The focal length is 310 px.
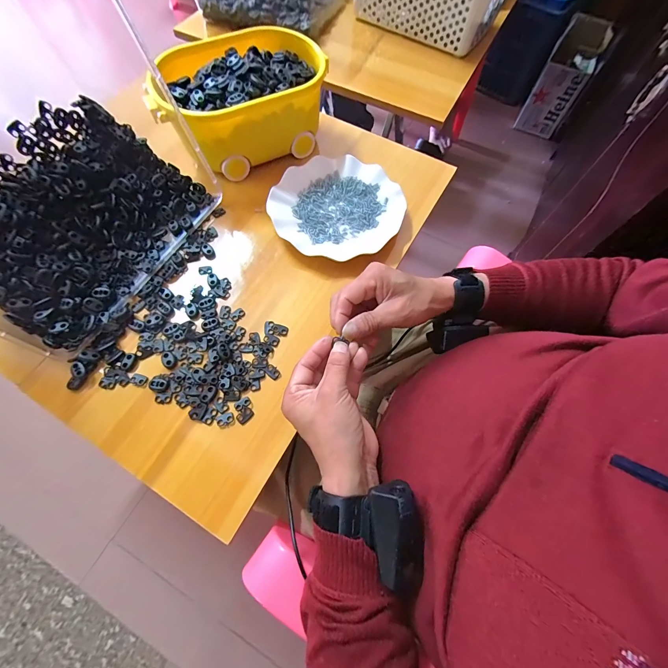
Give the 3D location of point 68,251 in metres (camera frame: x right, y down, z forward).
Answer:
(-0.321, -0.100, 0.375)

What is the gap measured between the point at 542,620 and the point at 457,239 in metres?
1.108

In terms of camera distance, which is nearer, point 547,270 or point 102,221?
point 547,270

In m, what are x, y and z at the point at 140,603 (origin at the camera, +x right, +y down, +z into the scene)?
(-0.416, 0.580, 0.669)

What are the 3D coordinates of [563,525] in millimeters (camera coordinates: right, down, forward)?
(135, 113, 182)

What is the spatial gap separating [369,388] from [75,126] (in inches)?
19.66

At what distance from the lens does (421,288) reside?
320 mm

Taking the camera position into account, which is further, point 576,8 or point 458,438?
point 576,8

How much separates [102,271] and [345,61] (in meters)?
0.612

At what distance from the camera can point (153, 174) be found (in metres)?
0.425

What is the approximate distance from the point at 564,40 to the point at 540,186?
0.603 metres

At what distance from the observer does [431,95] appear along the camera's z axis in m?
0.586

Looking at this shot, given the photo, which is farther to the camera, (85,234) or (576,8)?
(576,8)

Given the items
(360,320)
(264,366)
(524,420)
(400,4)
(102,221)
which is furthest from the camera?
(400,4)

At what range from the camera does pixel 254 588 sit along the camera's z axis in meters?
0.281

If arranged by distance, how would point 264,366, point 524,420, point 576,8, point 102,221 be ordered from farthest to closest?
point 576,8
point 102,221
point 264,366
point 524,420

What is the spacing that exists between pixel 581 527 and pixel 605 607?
3.6 cm

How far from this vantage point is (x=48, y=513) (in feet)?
2.405

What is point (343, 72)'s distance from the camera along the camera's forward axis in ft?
1.980

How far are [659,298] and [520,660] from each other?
12.75 inches

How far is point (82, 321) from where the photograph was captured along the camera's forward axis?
1.187 feet

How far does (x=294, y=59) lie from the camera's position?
47.1 centimetres

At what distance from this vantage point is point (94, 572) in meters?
0.689
